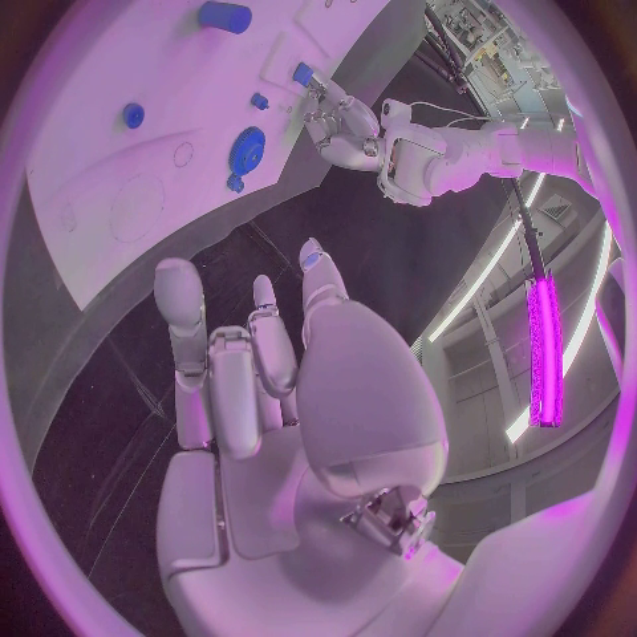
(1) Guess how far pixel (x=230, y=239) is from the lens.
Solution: 0.854 meters.
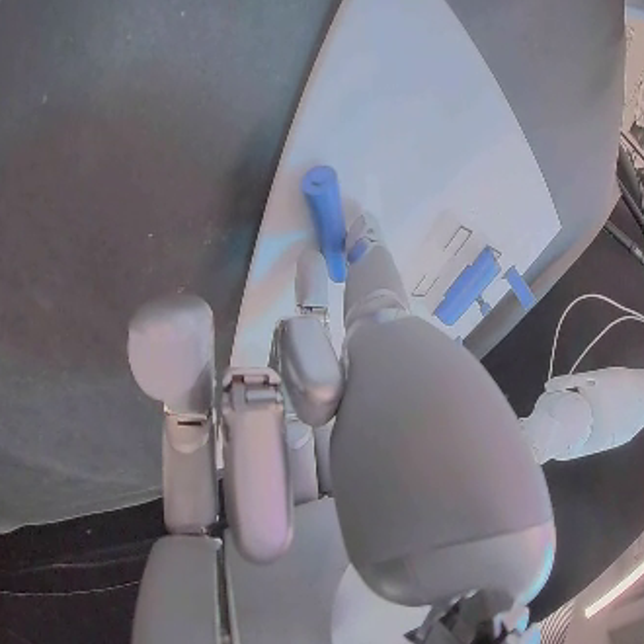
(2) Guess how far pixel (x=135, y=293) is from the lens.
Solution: 0.106 meters.
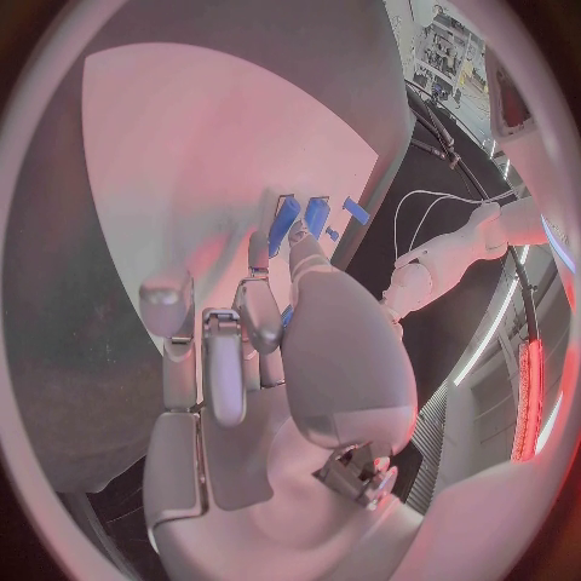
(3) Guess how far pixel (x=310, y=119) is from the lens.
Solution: 0.105 meters.
